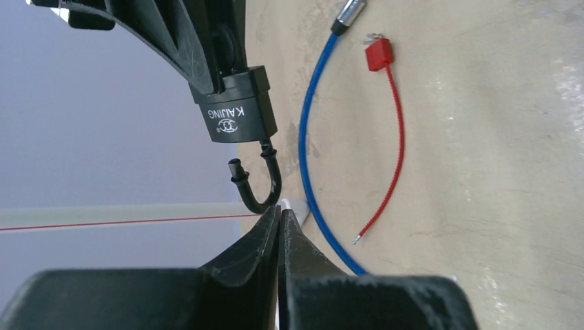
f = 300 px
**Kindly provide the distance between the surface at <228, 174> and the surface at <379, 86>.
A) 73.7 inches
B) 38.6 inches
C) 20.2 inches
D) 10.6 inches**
C

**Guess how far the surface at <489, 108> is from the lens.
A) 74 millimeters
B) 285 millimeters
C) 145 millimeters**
B

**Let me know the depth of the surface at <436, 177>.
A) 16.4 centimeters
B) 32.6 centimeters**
B

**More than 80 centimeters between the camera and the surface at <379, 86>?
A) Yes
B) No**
B

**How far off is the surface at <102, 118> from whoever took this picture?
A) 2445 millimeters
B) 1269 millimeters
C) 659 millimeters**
C

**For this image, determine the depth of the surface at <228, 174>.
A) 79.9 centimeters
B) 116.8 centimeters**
A

